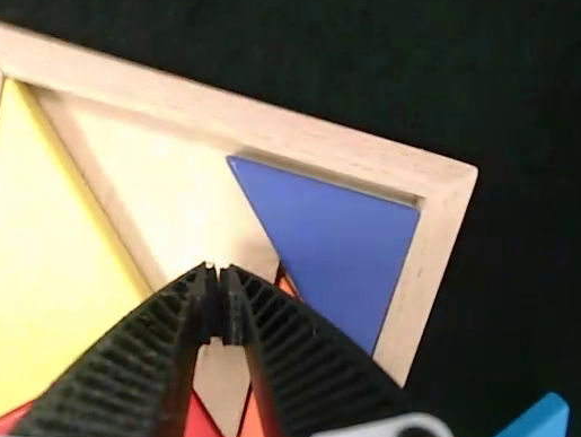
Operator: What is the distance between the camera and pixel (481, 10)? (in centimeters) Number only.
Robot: 12.1
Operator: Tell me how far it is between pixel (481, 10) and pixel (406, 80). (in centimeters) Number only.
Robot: 2.3
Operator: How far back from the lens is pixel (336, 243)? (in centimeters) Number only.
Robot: 12.7
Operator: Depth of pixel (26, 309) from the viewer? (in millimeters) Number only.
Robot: 126
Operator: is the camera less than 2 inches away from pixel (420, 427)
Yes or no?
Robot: No.
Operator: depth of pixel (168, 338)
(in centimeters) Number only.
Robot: 10.3
